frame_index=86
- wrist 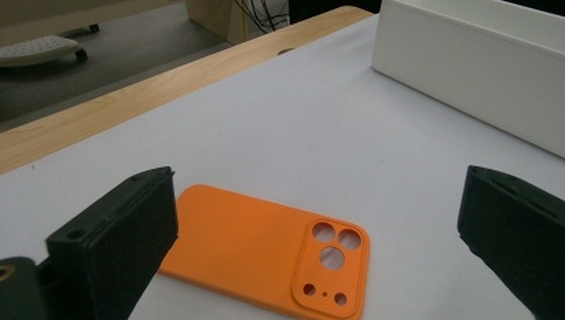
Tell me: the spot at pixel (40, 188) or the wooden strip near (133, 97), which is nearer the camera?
The spot at pixel (40, 188)
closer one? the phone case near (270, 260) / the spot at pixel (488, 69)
The phone case near (270, 260)
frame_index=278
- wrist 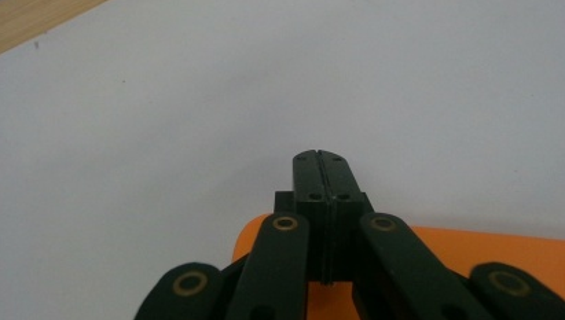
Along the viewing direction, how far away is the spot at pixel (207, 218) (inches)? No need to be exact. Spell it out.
Five inches
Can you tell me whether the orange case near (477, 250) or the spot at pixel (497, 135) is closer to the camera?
The orange case near (477, 250)
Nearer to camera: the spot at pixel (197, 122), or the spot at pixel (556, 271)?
The spot at pixel (556, 271)
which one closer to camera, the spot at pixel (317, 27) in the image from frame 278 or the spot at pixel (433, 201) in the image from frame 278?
The spot at pixel (433, 201) in the image from frame 278
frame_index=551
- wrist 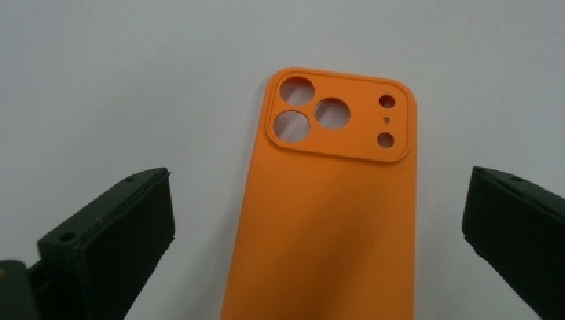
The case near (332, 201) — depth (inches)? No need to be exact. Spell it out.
Five inches
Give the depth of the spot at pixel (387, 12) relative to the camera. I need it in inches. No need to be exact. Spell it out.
Seven inches
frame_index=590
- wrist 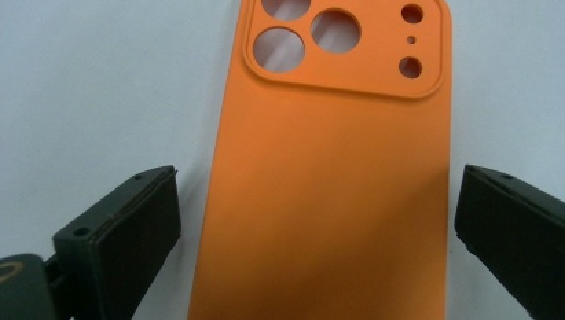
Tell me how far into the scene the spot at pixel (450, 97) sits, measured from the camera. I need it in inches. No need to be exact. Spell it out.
Four inches
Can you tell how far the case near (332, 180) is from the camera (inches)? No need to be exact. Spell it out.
Four inches
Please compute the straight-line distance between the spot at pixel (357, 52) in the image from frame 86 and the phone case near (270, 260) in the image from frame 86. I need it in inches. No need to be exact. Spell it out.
Fourteen inches
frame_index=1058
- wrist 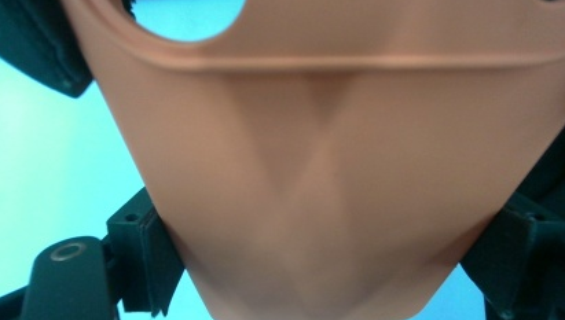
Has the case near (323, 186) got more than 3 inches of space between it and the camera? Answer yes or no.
No
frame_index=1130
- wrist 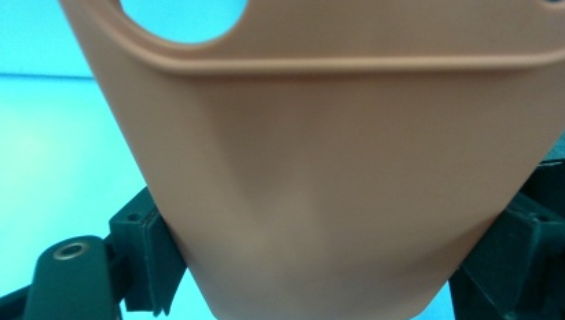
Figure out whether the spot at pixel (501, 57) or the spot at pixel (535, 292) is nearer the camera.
The spot at pixel (501, 57)
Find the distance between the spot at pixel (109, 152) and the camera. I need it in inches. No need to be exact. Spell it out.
Nine inches
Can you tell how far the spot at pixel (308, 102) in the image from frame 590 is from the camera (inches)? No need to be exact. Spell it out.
Four inches
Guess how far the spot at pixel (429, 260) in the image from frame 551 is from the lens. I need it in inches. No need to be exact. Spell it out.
Five inches
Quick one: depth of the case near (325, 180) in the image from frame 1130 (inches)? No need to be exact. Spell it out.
Two inches
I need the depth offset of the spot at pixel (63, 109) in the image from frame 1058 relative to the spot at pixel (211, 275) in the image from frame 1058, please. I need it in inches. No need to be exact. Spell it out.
Four inches
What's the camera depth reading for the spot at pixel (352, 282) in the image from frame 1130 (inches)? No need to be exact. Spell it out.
Three inches
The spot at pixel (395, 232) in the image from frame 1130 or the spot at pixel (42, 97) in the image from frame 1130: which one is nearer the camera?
The spot at pixel (395, 232) in the image from frame 1130
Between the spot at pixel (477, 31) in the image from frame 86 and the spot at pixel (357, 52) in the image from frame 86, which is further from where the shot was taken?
The spot at pixel (357, 52) in the image from frame 86
